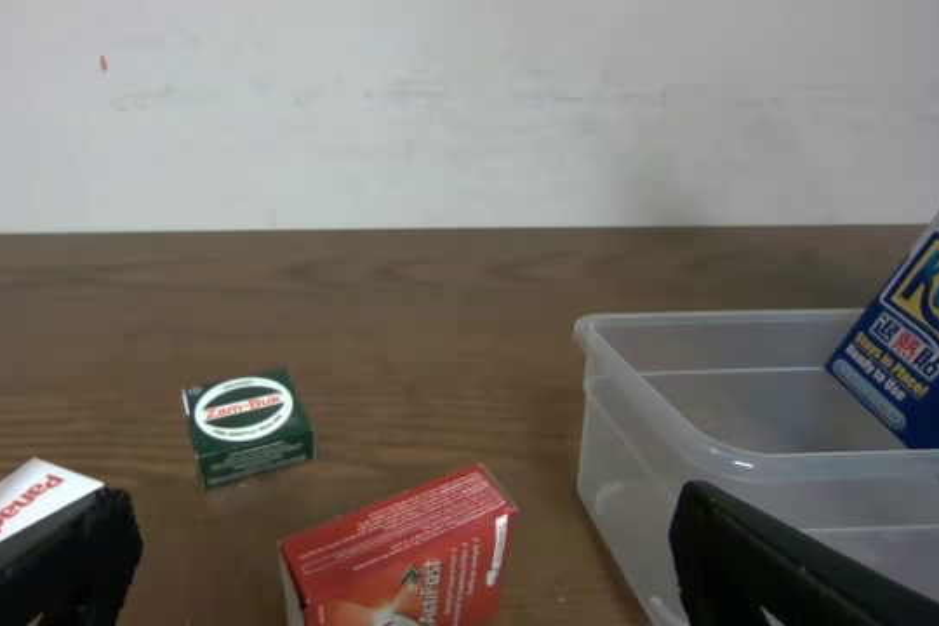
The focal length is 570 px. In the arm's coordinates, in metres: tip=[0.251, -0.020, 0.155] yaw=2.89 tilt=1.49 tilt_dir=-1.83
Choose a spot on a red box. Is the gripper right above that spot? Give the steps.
Red box: at (397, 566)
Spot straight below the gripper: below the image
Gap right in the image ~ 0.007 m
Gap up in the image ~ 0.058 m
Image right, in the arm's axes = (cos(yaw), sin(yaw)) = (cos(2.89), sin(2.89)) = (-0.969, 0.249)
Image up, in the arm's axes = (-sin(yaw), cos(yaw)) = (-0.249, -0.969)
Move = gap right * image right + gap up * image up = 0.007 * (-0.969, 0.249) + 0.058 * (-0.249, -0.969) = (-0.021, -0.054) m
Goal = tip + move = (0.251, -0.020) + (-0.021, -0.054) = (0.230, -0.074) m
Distance to move = sqrt((-0.021)**2 + (-0.054)**2) = 0.058 m
Lined up (within 0.02 m)? 0.058 >= 0.02, so no
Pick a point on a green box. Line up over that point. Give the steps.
Green box: at (251, 426)
Spot straight below the gripper: below the image
Gap right in the image ~ -0.072 m
Gap up in the image ~ 0.172 m
Image right, in the arm's axes = (cos(yaw), sin(yaw)) = (cos(2.89), sin(2.89)) = (-0.969, 0.249)
Image up, in the arm's axes = (-sin(yaw), cos(yaw)) = (-0.249, -0.969)
Move = gap right * image right + gap up * image up = -0.072 * (-0.969, 0.249) + 0.172 * (-0.249, -0.969) = (0.027, -0.185) m
Goal = tip + move = (0.251, -0.020) + (0.027, -0.185) = (0.278, -0.205) m
Distance to move = sqrt(0.027**2 + (-0.185)**2) = 0.187 m
Lined up to begin with (within 0.02 m)? 0.187 >= 0.02, so no
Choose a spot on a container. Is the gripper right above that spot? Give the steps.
Container: at (719, 407)
Spot straight below the gripper: below the image
Gap right in the image ~ 0.176 m
Gap up in the image ~ 0.163 m
Image right, in the arm's axes = (cos(yaw), sin(yaw)) = (cos(2.89), sin(2.89)) = (-0.969, 0.249)
Image up, in the arm's axes = (-sin(yaw), cos(yaw)) = (-0.249, -0.969)
Move = gap right * image right + gap up * image up = 0.176 * (-0.969, 0.249) + 0.163 * (-0.249, -0.969) = (-0.211, -0.114) m
Goal = tip + move = (0.251, -0.020) + (-0.211, -0.114) = (0.040, -0.134) m
Distance to move = sqrt((-0.211)**2 + (-0.114)**2) = 0.240 m
Lined up (within 0.02 m)? 0.240 >= 0.02, so no
